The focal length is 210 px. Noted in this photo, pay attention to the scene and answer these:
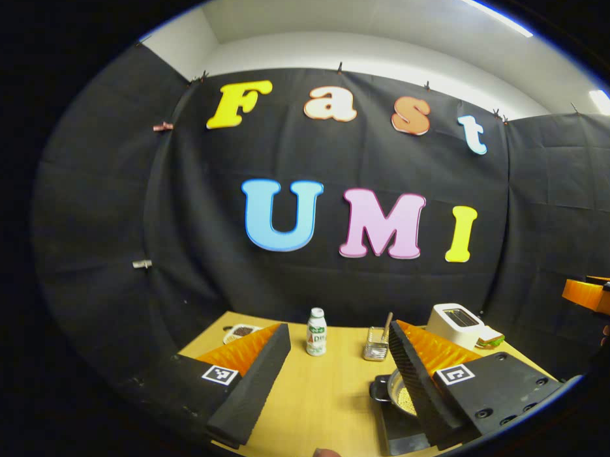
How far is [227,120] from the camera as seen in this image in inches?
33.55

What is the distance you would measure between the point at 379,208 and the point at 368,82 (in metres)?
0.741

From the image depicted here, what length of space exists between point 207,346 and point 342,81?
4.597 ft

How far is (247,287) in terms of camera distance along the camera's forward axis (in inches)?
34.24

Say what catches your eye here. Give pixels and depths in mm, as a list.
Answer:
- wooden table (337, 389): 400 mm

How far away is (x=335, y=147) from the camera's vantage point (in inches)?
32.00

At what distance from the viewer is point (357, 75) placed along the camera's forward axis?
30.12 inches

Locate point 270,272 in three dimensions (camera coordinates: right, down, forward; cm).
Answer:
(-15.4, 21.3, 88.1)

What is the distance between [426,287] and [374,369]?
20.47 inches

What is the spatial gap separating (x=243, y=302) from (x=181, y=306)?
38.1 centimetres

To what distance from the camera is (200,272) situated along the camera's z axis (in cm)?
89.7

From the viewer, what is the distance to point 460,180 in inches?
29.50

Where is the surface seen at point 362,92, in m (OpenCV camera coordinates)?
(0.241, -0.740, 0.773)

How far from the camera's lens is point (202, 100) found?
2.784 ft

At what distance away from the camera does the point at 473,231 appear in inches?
29.77
